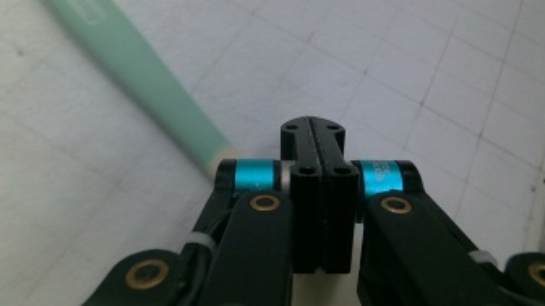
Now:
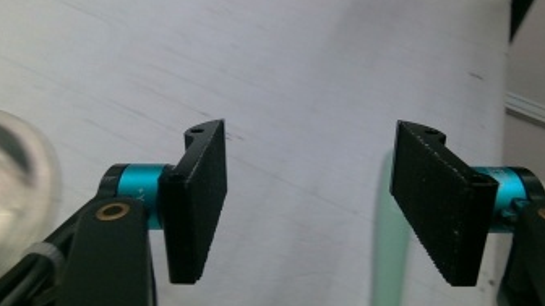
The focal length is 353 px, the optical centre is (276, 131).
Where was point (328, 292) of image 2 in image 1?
hidden
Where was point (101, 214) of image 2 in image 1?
on the gripper
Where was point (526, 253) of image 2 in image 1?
on the gripper
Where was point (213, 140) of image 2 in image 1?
on the gripper
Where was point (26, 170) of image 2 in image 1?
out of view
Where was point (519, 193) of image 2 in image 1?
on the gripper
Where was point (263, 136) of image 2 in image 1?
out of view
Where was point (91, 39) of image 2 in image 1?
out of view
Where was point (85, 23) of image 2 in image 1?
out of view
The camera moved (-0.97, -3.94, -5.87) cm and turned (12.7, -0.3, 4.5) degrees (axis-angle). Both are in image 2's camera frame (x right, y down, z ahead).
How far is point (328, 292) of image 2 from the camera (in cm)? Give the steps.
Same point in image 1: hidden, so can't triangulate
Depth ≈ 16.7 cm
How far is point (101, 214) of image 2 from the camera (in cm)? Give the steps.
Same point in image 1: it moves with the camera, so can't triangulate
Depth ≈ 6.7 cm
